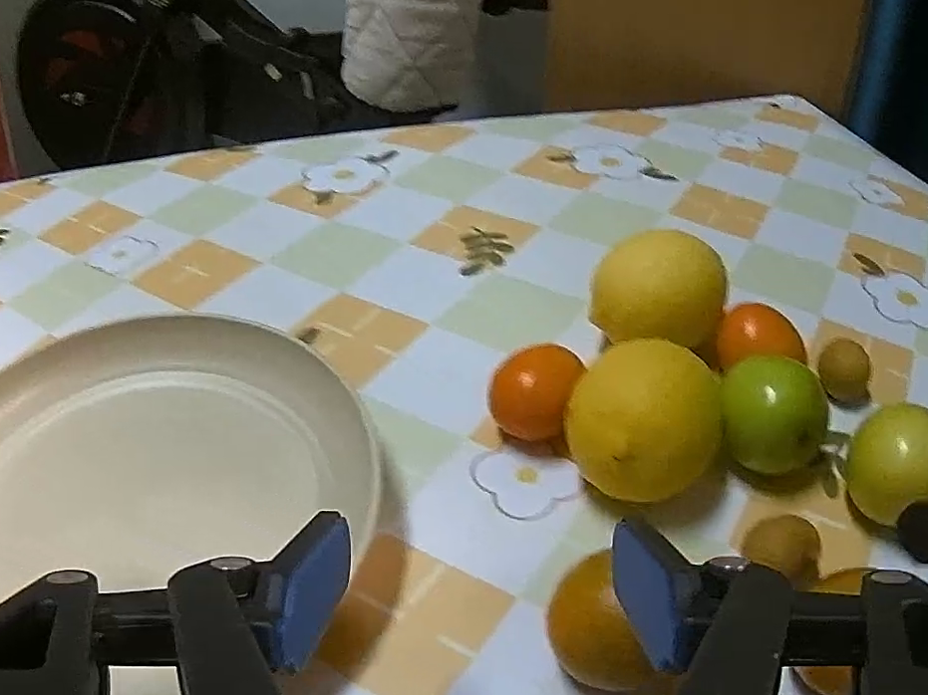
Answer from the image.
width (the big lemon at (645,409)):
0.060 meters
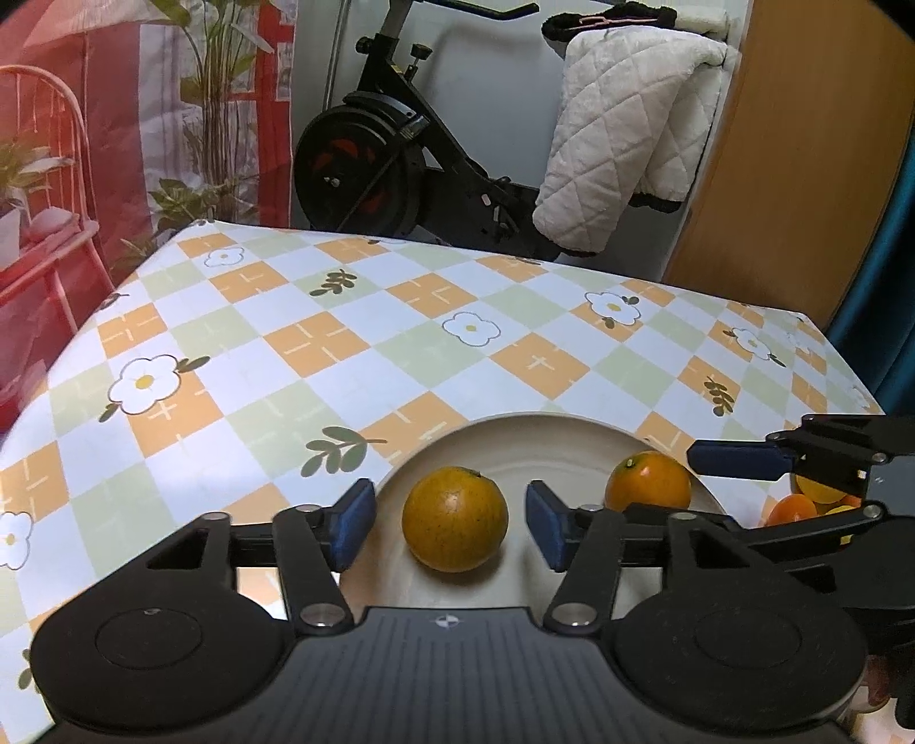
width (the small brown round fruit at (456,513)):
0.042 meters
